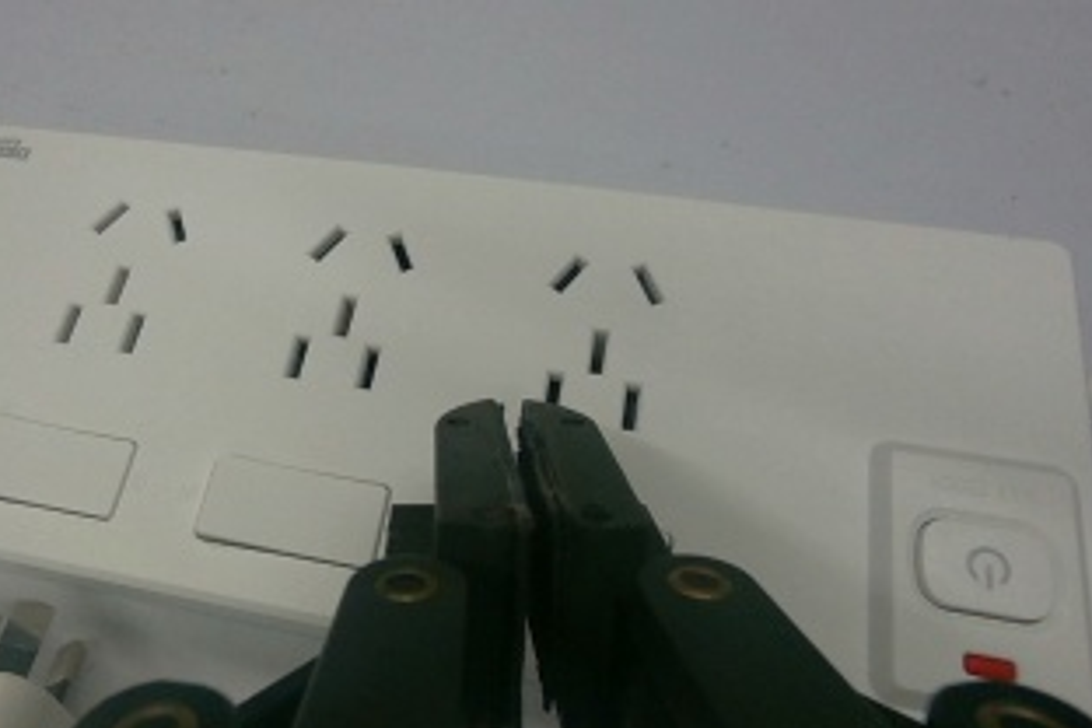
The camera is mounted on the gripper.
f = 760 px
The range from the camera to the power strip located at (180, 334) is 135 mm.
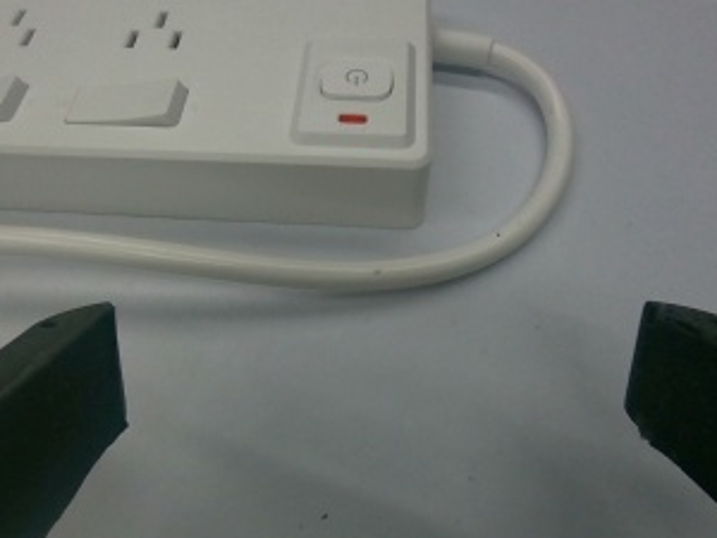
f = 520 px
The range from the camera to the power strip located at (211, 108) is 133 mm.
